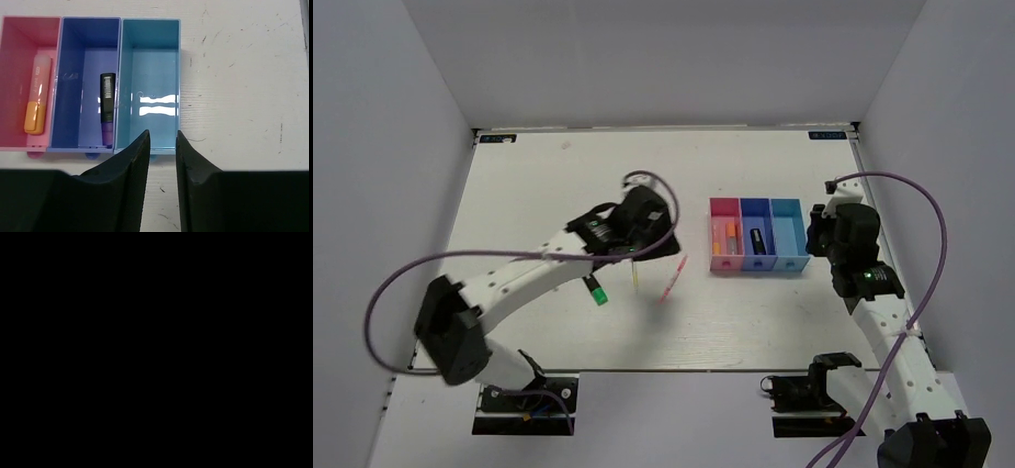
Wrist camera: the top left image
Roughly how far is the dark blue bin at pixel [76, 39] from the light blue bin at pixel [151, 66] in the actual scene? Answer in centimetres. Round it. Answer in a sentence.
The dark blue bin at pixel [76, 39] and the light blue bin at pixel [151, 66] sit about 11 centimetres from each other.
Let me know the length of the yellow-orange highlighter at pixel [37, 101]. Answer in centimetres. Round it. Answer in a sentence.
At full length, the yellow-orange highlighter at pixel [37, 101] measures close to 12 centimetres.
